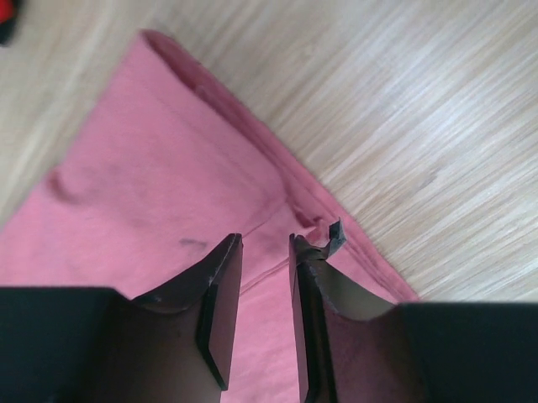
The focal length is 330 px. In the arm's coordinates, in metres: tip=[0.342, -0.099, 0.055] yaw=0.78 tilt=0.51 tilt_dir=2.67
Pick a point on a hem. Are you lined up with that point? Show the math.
Hem: pixel (259, 141)
Going straight down, the gripper lands at: (278, 203)
Offset right in the image ≈ -0.011 m
Offset up in the image ≈ 0.036 m
Image right, in the arm's axes = (cos(yaw), sin(yaw)) = (cos(0.78), sin(0.78)) = (0.711, 0.703)
Image up, in the arm's axes = (-sin(yaw), cos(yaw)) = (-0.703, 0.711)
Move = offset right × image right + offset up × image up = -0.011 × (0.711, 0.703) + 0.036 × (-0.703, 0.711) = (-0.033, 0.018) m
Target = tip + move = (0.342, -0.099) + (-0.033, 0.018) = (0.309, -0.081) m
Distance to move = √((-0.033)² + 0.018²) = 0.038 m
Lined up (within 0.02 m)? 0.038 ≥ 0.02, so no
